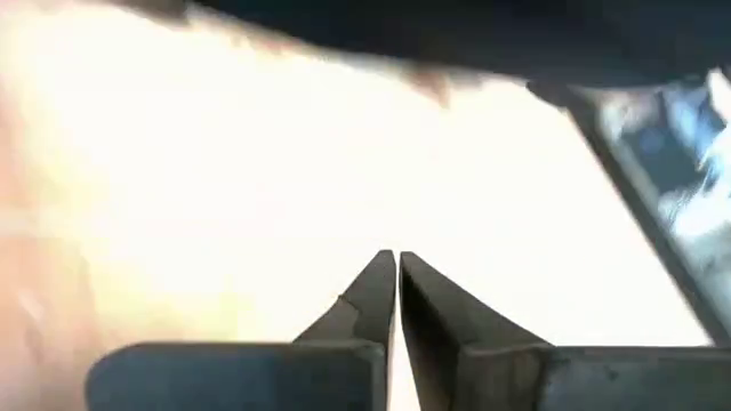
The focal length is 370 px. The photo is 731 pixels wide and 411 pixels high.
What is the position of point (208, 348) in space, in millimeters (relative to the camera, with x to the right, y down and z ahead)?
(-15, 13, 35)

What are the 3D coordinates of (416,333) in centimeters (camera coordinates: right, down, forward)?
(1.2, 2.9, 8.3)

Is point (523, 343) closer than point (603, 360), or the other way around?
point (603, 360)

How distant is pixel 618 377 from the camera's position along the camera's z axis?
0.03m

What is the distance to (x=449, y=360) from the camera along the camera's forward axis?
63 mm

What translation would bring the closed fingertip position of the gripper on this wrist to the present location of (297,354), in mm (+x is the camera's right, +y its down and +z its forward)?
(-17, -5, -75)

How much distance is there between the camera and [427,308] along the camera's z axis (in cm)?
7.5

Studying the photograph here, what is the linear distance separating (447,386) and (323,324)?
2.5 centimetres

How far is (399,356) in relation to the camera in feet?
0.43

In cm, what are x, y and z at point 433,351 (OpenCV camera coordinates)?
(1.3, 2.8, 7.2)

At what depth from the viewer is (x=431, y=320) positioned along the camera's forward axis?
0.07 m

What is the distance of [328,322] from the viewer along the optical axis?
64 mm

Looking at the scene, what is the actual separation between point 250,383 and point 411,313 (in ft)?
0.19

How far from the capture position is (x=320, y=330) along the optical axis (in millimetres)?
61

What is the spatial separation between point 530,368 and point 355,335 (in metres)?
0.03

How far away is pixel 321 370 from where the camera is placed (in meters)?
0.03

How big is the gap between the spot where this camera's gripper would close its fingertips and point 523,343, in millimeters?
54

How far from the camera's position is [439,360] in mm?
69

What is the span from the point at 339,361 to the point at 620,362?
26mm
